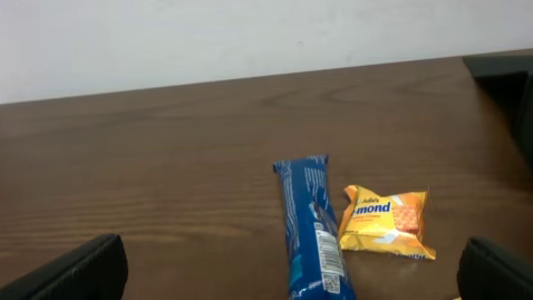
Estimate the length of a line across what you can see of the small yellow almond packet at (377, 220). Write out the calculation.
Physical size ≈ 6.2 cm
Opposite edges: (343, 217), (422, 225)
Apparent size = √((422 − 343)² + (225 − 217)²) = 79 px
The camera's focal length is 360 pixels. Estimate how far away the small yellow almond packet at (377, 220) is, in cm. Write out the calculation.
Depth = focal length × physical size ÷ apparent size = 360 × 6.2 ÷ 79 = 28.3 cm
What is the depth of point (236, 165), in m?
0.407
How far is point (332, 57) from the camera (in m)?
0.606
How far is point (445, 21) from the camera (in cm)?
57.4
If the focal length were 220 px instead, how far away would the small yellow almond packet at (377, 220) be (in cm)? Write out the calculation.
Depth = focal length × physical size ÷ apparent size = 220 × 6.2 ÷ 79 = 17.3 cm
